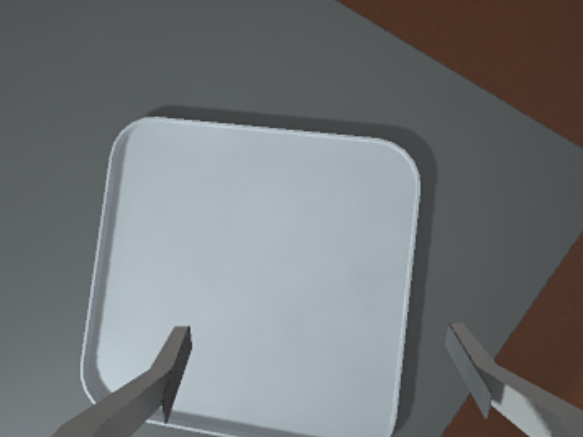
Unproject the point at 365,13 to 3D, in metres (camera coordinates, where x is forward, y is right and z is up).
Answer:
(0.910, 0.177, 0.490)

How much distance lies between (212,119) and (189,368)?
0.682 feet

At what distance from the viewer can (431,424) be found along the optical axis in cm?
31.4

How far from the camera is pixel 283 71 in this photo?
12.80 inches

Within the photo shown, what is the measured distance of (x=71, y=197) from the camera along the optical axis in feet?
1.147

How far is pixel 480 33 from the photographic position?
2.882ft

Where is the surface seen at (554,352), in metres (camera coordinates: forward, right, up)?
(0.870, 0.571, -0.288)

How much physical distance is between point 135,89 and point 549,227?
35.8 centimetres

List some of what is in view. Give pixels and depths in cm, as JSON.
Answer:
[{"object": "tray", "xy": [258, 280], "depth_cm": 32.7}]

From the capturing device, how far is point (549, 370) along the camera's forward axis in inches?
34.34

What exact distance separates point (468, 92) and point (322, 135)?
12.2 centimetres

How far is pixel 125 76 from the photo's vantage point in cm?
34.3

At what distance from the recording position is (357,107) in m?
0.318

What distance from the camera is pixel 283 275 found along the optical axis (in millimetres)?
324
